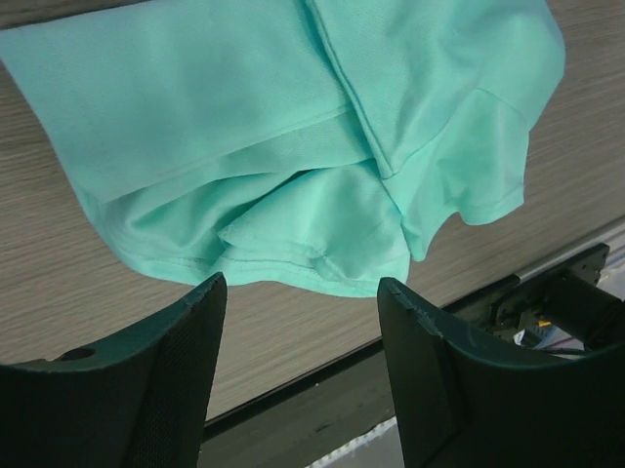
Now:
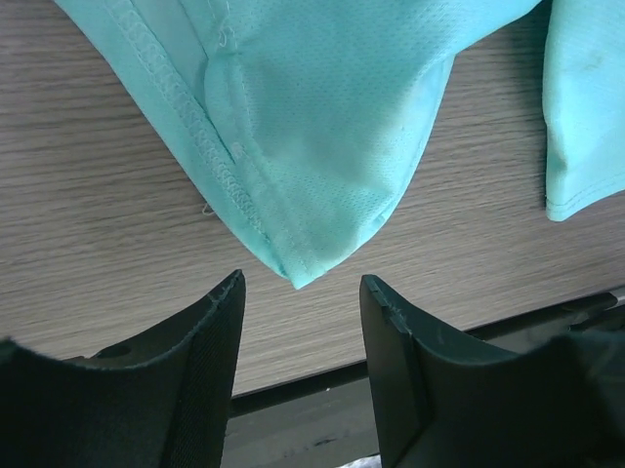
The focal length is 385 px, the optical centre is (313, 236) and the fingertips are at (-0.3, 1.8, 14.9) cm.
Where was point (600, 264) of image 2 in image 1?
[494, 256]
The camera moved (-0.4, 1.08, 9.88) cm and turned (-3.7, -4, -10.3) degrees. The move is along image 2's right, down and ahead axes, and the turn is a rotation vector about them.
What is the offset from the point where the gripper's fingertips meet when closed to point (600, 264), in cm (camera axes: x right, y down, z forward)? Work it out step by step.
Match in image 1: (494, 256)
Lens distortion: small
Without the rotation = (494, 256) rotated by (3.7, 4, 10.3) degrees = (522, 267)
Parallax in x = 522 − 600 = -78 px
Pixels from centre = 522 − 313 = 209 px
Depth = (focal length × move right − pixels from centre × move ahead) / parallax = (385 × (-0.4) − 209 × 9.88) / (-78) = (-154 − 2064.92) / (-78) = -2218.92 / (-78) = 28.4 cm
Right of the camera ≈ 21.5 cm
Down from the camera ≈ 2.1 cm
From the fingertips = (right, down, depth) − fingertips = (21.5, 2.1, 28.4) − (-0.3, 1.8, 14.9) = (21.8, 0.3, 13.5) cm
Would closing now pinch that exact spot? no
